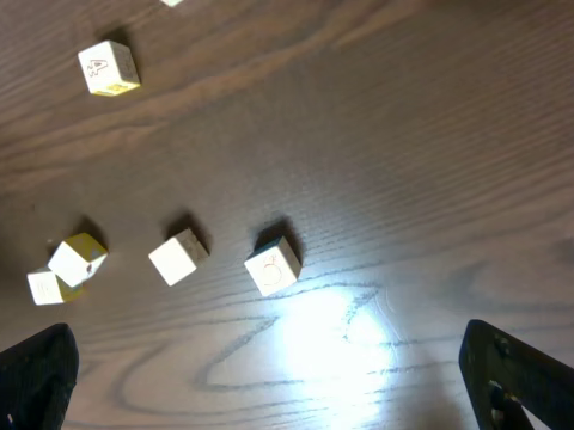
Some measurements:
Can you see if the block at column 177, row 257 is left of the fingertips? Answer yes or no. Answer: Yes.
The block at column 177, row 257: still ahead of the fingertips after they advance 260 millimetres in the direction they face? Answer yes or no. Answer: No.
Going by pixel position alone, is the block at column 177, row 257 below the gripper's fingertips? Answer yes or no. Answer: No.
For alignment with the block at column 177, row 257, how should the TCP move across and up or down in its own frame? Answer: Left: 66 millimetres, down: 86 millimetres.
